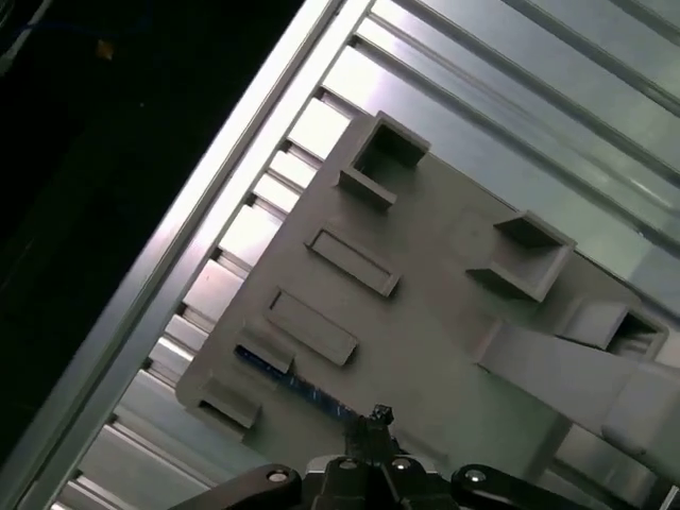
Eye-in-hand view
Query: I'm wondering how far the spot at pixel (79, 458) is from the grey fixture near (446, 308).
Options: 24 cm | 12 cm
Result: 24 cm
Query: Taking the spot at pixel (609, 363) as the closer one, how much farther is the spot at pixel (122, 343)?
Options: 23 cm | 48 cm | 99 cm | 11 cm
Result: 11 cm
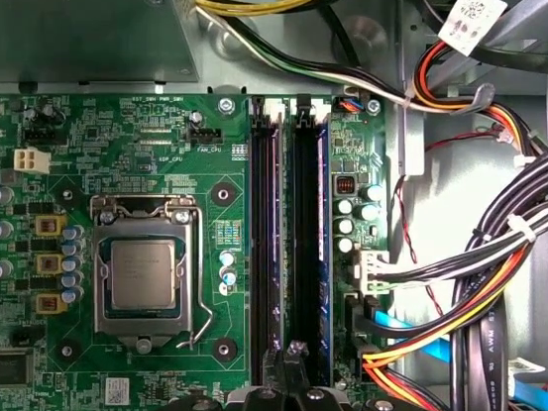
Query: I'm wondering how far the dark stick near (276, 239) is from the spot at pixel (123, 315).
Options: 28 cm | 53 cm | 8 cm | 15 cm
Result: 8 cm
